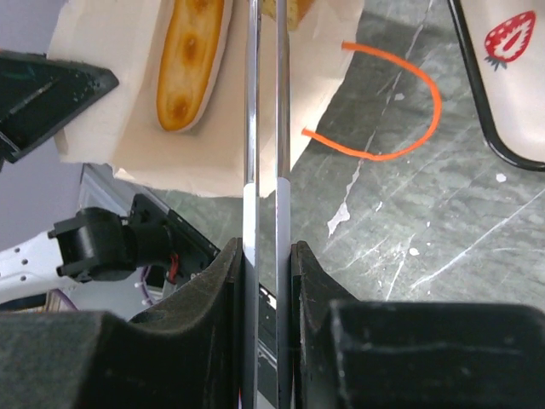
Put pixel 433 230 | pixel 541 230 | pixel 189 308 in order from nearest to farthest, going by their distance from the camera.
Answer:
pixel 189 308, pixel 541 230, pixel 433 230

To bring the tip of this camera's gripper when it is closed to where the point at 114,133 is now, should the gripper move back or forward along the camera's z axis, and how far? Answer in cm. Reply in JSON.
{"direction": "forward", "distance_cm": 12.8}

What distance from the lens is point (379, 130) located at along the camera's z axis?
0.348 metres

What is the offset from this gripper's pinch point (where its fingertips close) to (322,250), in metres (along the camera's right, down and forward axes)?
(0.053, 0.031, 0.244)

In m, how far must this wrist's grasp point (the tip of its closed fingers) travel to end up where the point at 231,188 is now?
0.170

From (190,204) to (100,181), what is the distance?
0.843ft

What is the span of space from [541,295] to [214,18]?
418mm

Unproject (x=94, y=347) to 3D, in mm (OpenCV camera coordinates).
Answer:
(-16, 13, 33)

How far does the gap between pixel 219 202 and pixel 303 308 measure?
1.377 ft

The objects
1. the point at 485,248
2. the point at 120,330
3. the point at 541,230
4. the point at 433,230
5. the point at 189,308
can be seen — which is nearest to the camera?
the point at 120,330

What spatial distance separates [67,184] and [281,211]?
72.7cm

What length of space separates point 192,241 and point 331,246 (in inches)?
8.61

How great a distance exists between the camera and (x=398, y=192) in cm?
33.8

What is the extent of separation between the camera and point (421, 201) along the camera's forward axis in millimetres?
324

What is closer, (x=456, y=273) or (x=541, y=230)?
(x=541, y=230)

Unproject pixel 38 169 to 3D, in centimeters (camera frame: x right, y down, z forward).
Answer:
(-42.5, -6.4, 68.4)

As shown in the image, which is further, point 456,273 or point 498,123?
point 456,273

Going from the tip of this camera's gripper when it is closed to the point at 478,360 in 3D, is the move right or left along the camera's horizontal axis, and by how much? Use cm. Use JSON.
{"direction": "right", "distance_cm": 1.7}

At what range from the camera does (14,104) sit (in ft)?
0.764

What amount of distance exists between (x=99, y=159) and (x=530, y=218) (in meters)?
0.329

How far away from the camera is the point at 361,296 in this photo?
365 mm

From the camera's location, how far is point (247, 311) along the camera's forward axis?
0.372 ft

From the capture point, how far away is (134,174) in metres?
0.274

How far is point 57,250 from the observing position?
1.419 ft

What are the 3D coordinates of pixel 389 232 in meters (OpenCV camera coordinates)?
(0.111, 0.026, 0.345)

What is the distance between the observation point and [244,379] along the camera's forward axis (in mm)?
105

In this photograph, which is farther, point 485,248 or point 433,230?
point 433,230
